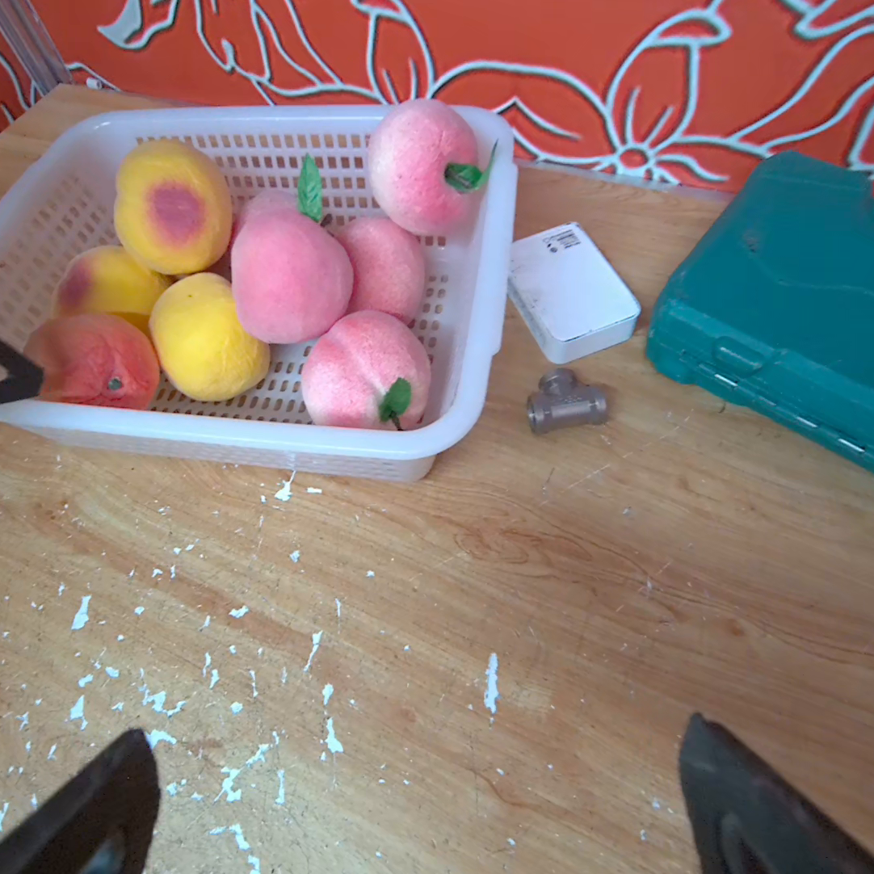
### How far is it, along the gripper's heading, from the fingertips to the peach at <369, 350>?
9.6in

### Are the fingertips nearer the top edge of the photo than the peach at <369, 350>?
nope

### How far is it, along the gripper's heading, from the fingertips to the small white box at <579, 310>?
12.8in

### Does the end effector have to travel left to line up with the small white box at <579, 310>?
nope

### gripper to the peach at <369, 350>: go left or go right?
left

